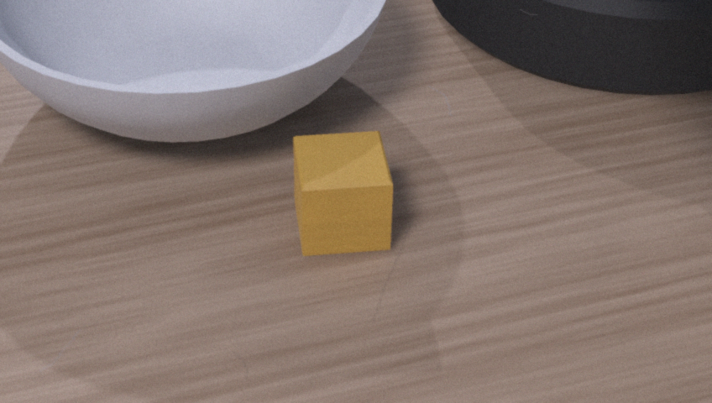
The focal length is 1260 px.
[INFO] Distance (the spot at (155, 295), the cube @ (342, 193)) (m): 0.06
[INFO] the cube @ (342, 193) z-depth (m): 0.34
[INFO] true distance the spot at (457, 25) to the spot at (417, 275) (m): 0.12
